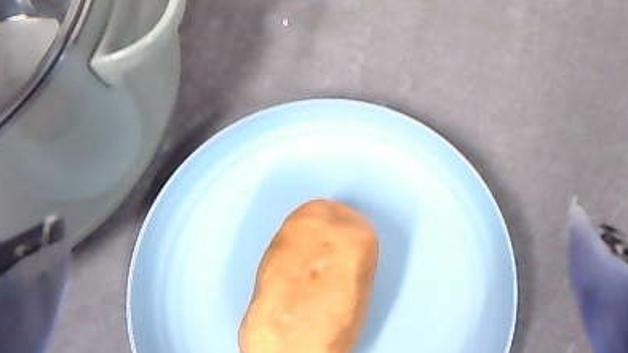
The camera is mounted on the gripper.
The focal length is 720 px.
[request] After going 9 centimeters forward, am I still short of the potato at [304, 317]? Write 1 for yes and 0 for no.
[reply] 1
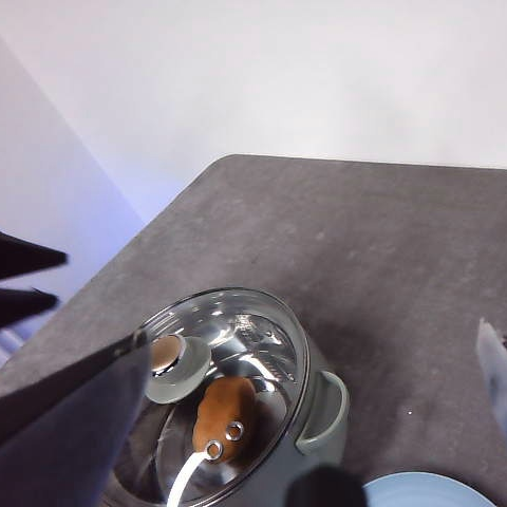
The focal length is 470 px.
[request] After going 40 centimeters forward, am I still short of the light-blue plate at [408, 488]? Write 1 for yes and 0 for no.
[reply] 0
